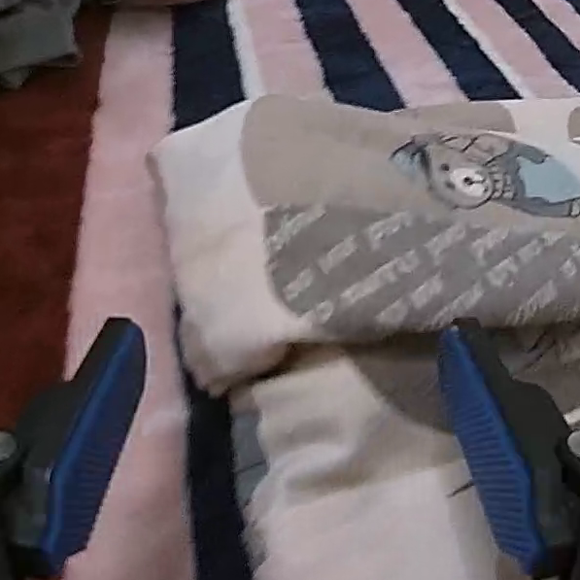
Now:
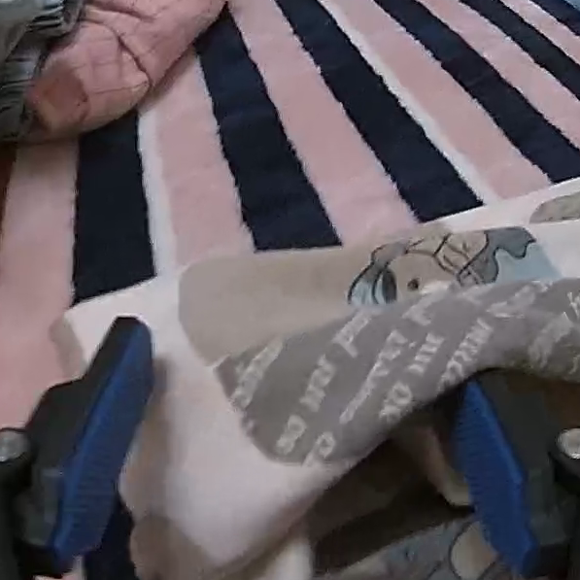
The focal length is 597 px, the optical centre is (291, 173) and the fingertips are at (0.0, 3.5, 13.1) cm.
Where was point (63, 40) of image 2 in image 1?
out of view
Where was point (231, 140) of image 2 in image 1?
[313, 26]
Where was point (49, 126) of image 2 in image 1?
out of view
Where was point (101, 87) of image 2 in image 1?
out of view
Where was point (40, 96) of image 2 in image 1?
out of view
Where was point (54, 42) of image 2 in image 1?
out of view
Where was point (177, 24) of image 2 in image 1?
out of view
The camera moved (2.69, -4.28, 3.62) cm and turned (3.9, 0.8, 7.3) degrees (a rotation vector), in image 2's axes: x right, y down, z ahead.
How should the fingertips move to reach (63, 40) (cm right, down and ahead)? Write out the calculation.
In image 1: out of view, so can't triangulate
Estimated depth ≈ 29.0 cm
Right of the camera ≈ -11.9 cm
Down from the camera ≈ -6.9 cm
From the fingertips = (right, down, depth) − fingertips = (-11.9, -6.9, 29.0) − (0.0, 3.5, 13.1) = (-11.9, -10.4, 15.9) cm
Between the fingers? no
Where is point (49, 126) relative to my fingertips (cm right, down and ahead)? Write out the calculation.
In image 1: out of view, so can't triangulate
Estimated depth ≈ 26.4 cm
Right of the camera ≈ -11.4 cm
Down from the camera ≈ -2.2 cm
From the fingertips = (right, down, depth) − fingertips = (-11.4, -2.2, 26.4) − (0.0, 3.5, 13.1) = (-11.4, -5.7, 13.3) cm
Between the fingers? no
